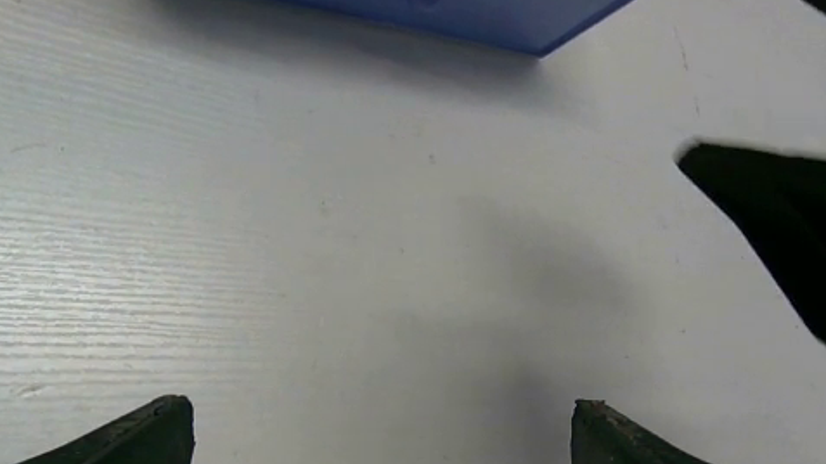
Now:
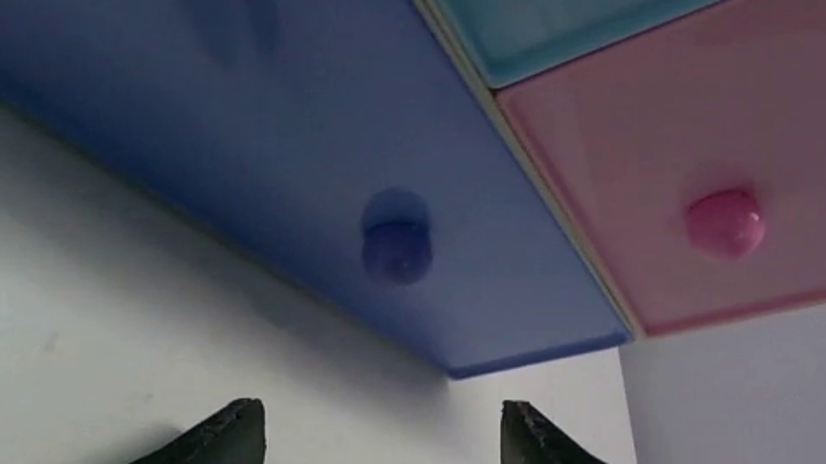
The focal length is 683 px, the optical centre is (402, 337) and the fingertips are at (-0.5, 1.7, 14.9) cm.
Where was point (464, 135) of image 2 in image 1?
out of view
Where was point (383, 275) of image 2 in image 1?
[419, 4]
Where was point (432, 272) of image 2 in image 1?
out of view
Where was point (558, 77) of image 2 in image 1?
out of view
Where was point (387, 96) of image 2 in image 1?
out of view
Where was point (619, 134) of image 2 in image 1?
out of view
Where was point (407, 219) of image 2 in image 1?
out of view
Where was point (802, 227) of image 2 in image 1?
out of view
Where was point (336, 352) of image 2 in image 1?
[427, 61]
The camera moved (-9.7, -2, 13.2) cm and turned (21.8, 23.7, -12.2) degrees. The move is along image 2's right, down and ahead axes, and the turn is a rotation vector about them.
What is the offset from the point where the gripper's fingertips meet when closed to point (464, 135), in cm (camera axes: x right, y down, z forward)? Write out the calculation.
Match in image 1: out of view, so can't triangulate
Estimated depth: about 15.0 cm
Right of the camera = (x - centre x) * depth / focal length = (464 - 402) * 15.0 / 683 = 1.4 cm
Down from the camera = (y - centre y) * depth / focal length = (135 - 337) * 15.0 / 683 = -4.4 cm
Offset = (right, down, depth) - fingertips = (1.4, -4.4, 15.0) - (-0.5, 1.7, 14.9) = (1.9, -6.1, 0.1) cm
Between the fingers? no
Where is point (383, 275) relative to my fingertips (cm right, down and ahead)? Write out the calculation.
Match in image 1: (419, 4)
Lens distortion: small
With the camera's turn undone = (419, 4) rotated by (-21.8, -23.7, 12.2) degrees = (177, 259)
Disparity in x = 177 - 383 = -206 px
Pixels from centre = 177 - 402 = -225 px
Depth = (focal length * move right - pixels from centre * move ahead) / disparity = (683 * (-9.7) - (-225) * 13.2) / (-206) = (-6625.1 - (-2970)) / (-206) = -3655.1 / (-206) = 17.7 cm
Right of the camera = (x - centre x) * depth / focal length = (383 - 402) * 17.7 / 683 = -0.5 cm
Down from the camera = (y - centre y) * depth / focal length = (275 - 337) * 17.7 / 683 = -1.6 cm
Offset = (right, down, depth) - fingertips = (-0.5, -1.6, 17.7) - (-0.5, 1.7, 14.9) = (0.0, -3.3, 2.8) cm
Between the fingers? no
